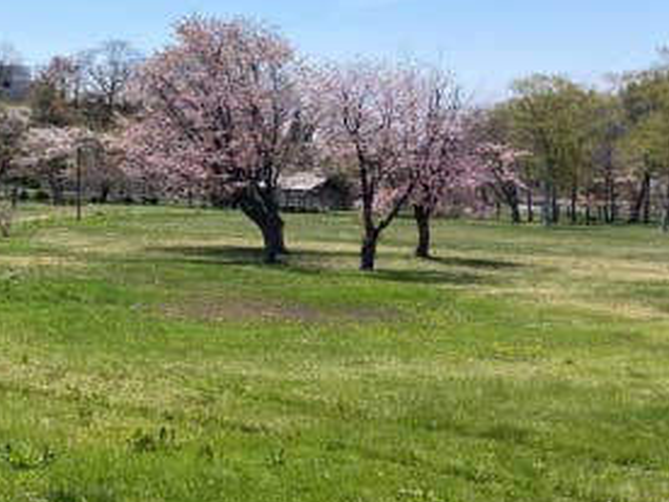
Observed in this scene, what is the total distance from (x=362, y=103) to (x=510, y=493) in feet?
101

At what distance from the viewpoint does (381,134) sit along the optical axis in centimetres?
3988

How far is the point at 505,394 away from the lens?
15.4m

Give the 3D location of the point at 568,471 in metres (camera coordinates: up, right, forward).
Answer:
(-2.26, 2.39, 11.15)

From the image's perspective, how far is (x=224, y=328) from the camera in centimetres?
2080

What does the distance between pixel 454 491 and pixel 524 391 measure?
6165 mm

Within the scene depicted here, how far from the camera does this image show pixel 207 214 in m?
75.1

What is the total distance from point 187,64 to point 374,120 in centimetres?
867

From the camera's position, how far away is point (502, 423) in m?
13.3

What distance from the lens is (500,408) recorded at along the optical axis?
1429cm

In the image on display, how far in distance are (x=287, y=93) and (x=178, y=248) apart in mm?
8034

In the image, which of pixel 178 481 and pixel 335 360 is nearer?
pixel 178 481

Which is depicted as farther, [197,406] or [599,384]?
[599,384]

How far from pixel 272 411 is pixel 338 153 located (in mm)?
28646

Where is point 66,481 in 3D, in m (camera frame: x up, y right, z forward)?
(-2.04, -2.37, 8.91)

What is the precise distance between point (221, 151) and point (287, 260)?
578 centimetres

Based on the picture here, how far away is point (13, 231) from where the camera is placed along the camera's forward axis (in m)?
49.6

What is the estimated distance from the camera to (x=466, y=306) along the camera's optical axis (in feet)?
87.5

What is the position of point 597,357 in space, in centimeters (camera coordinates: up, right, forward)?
(-193, 482, 1979)

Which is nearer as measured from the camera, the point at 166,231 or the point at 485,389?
the point at 485,389

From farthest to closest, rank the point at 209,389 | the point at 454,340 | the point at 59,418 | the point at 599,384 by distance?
the point at 454,340
the point at 599,384
the point at 209,389
the point at 59,418

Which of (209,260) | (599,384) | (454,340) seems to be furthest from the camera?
(209,260)

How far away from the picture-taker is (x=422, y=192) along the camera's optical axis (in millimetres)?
40726
